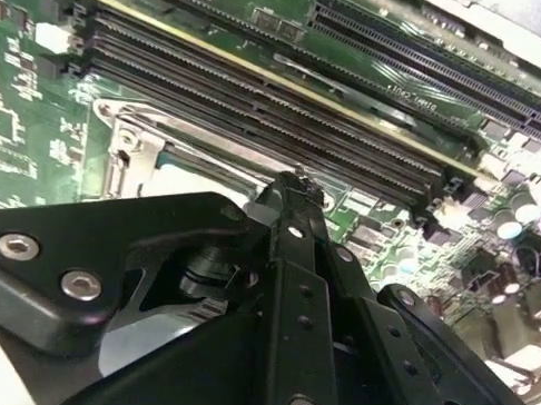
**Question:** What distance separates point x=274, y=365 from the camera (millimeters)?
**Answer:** About 67 mm.

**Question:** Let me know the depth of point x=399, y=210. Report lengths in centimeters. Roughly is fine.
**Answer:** About 18 cm.

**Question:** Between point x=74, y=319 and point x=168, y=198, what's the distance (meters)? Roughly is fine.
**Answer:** About 0.04 m.

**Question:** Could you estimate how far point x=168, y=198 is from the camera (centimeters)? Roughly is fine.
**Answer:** About 10 cm.

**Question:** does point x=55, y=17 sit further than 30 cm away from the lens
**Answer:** Nope.

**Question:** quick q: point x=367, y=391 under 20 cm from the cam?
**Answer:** Yep.

